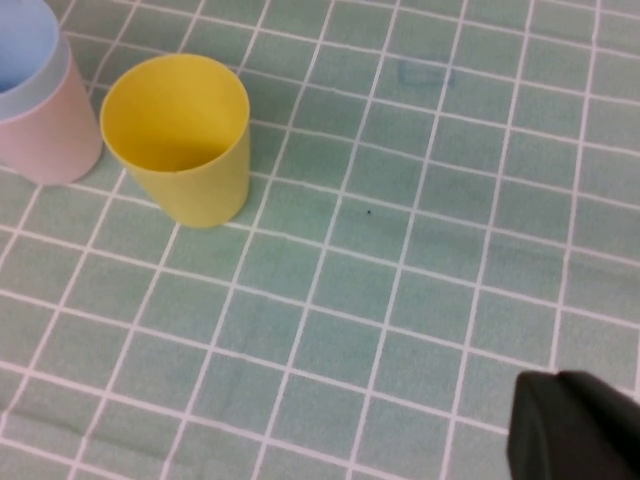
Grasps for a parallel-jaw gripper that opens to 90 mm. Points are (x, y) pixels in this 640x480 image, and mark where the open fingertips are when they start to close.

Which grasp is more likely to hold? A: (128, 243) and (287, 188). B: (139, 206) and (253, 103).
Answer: B

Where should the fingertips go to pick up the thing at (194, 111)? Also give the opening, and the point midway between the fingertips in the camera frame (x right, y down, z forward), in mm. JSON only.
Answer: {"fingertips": [[107, 167], [261, 118]], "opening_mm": 90, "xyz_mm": [-72, -60, 344]}

